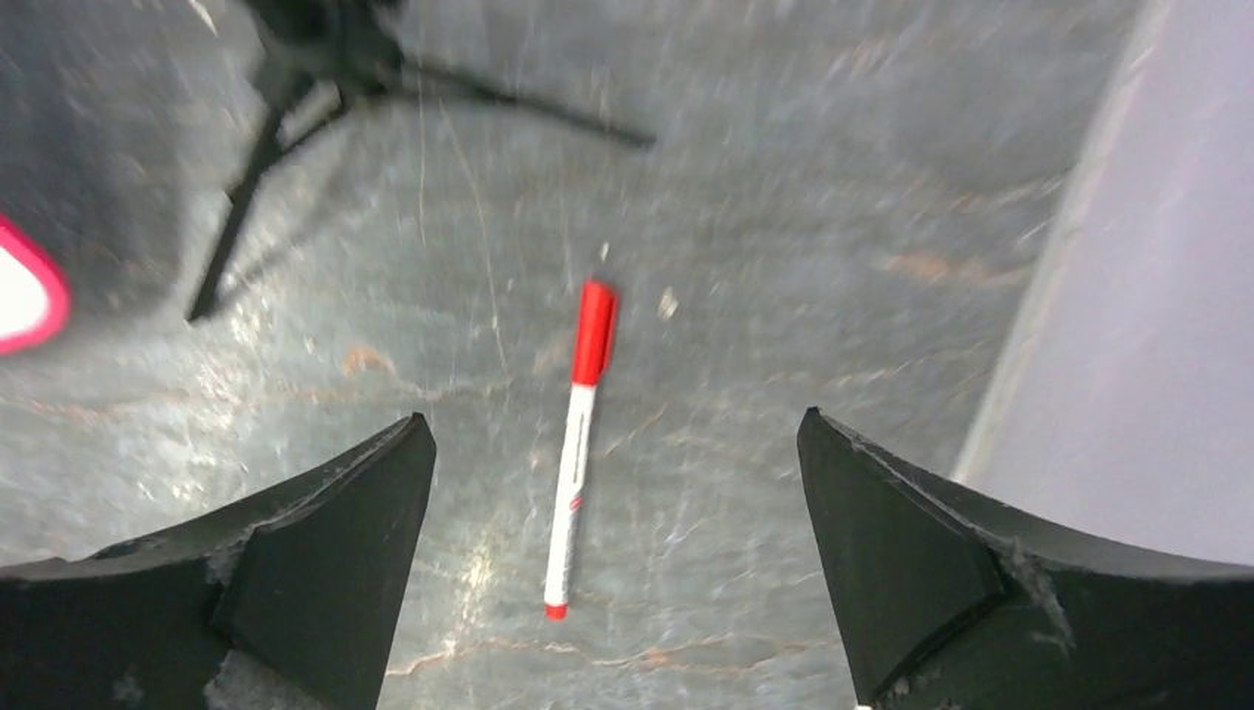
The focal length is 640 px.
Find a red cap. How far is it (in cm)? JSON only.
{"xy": [598, 306], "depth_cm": 26.7}
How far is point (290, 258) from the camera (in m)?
0.253
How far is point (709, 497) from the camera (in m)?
0.286
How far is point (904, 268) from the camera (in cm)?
28.6
